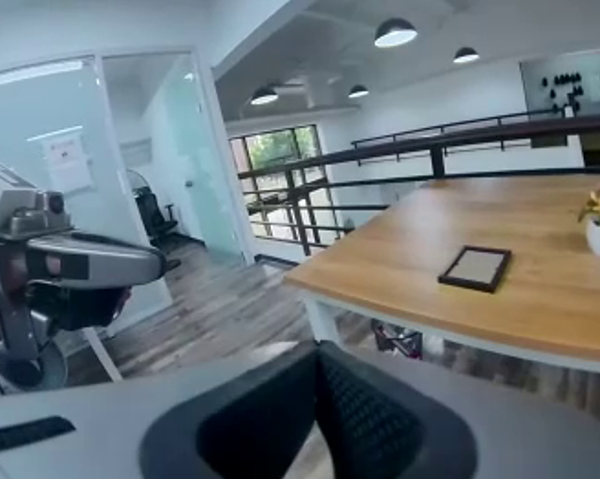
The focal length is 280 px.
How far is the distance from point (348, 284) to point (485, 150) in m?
6.11

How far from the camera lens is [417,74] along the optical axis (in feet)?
16.30

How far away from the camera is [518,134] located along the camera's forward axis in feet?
3.21

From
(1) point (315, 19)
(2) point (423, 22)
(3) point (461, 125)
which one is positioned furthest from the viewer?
(3) point (461, 125)

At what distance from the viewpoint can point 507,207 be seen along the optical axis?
73.2cm

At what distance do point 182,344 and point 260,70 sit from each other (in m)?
4.70

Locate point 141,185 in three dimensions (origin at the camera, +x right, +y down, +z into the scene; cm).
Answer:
(-250.4, -80.7, 400.0)

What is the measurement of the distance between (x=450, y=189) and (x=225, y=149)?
2.23 m

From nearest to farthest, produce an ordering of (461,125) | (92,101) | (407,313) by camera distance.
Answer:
1. (407,313)
2. (92,101)
3. (461,125)

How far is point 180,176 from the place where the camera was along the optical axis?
11.318ft

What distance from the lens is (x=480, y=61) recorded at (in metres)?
4.17

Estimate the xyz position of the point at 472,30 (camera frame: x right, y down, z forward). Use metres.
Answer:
(3.325, -3.987, 3.858)

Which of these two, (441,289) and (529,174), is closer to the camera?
(441,289)

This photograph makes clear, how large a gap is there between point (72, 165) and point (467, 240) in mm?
2596

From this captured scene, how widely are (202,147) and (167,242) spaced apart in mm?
2347

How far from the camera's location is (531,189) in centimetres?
80.5

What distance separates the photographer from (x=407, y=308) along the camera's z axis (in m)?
0.47

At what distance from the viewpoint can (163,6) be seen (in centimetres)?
195.9

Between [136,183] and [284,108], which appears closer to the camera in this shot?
[136,183]

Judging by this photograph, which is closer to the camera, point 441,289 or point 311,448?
point 441,289

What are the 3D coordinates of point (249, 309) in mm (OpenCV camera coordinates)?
(-392, 550, 2131)

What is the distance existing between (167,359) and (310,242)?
1.65 metres

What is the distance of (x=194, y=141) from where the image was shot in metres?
2.83
